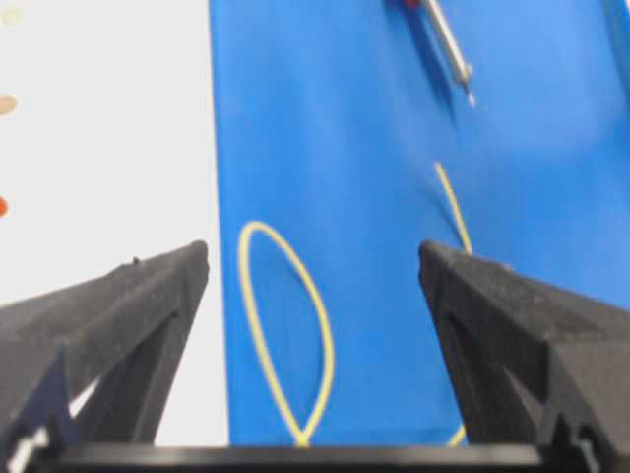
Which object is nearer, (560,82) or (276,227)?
(276,227)

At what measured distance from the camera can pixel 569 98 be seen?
0.43 m

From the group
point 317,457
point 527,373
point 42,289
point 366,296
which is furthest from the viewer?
point 366,296

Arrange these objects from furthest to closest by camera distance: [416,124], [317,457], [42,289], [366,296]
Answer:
[416,124] → [366,296] → [42,289] → [317,457]

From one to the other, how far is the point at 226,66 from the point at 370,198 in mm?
128

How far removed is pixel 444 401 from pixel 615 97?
10.10 inches

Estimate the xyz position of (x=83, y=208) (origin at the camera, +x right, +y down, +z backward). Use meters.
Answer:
(-0.123, -0.014, -0.349)

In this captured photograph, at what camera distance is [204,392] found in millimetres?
313

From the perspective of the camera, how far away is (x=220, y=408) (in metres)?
0.31

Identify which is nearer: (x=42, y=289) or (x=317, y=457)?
(x=317, y=457)

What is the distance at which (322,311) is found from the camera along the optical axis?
0.34m

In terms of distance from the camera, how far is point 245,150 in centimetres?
38.3

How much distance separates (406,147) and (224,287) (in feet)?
0.48

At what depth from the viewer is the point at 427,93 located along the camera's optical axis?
1.368 ft

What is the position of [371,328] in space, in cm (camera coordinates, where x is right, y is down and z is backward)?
(3.7, 5.2, -34.1)

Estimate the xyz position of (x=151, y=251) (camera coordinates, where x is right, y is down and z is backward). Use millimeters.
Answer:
(-84, 10, -344)

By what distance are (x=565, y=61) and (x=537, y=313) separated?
1.321 feet

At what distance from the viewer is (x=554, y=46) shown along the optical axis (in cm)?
44.7

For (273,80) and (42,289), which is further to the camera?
(273,80)

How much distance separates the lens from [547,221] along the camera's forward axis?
1.262 ft

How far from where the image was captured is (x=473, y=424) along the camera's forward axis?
0.12 meters

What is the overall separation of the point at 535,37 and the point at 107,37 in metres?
0.30

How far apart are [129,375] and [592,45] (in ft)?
1.45
